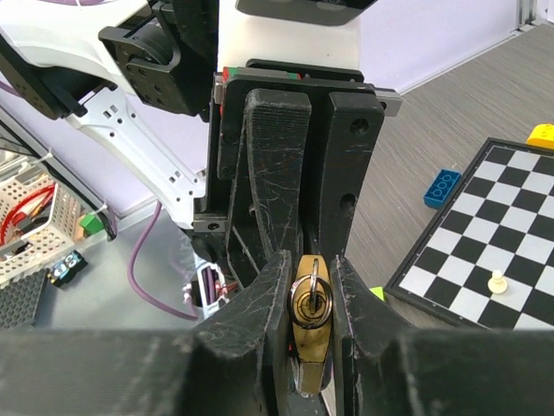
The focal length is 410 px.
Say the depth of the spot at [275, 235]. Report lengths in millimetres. 161
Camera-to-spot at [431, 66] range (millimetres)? 894
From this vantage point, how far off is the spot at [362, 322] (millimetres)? 81
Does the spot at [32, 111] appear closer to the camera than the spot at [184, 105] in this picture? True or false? False.
